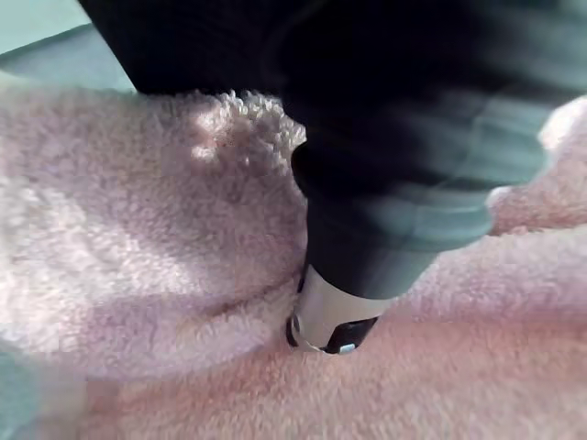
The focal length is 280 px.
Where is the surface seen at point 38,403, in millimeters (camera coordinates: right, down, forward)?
(-128, 85, 133)

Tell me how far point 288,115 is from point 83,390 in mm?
158

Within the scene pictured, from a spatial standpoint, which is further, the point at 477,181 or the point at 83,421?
the point at 83,421

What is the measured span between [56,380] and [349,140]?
0.18 meters

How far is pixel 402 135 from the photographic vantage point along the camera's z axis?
0.205 feet

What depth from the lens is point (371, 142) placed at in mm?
66

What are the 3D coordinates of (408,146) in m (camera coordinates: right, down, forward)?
(0.024, -0.018, 0.061)

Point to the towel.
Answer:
(138, 258)

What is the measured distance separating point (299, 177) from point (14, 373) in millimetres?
167

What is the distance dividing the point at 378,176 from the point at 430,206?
0.02m

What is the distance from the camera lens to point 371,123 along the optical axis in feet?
0.22

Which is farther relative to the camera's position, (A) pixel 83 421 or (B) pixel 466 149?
(A) pixel 83 421

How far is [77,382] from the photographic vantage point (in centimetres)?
13.3

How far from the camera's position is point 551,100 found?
56mm

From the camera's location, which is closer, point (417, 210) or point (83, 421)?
point (417, 210)

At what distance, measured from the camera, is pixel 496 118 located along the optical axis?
0.06 metres

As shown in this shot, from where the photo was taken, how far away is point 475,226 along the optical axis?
0.08m

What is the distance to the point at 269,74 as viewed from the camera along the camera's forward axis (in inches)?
2.96
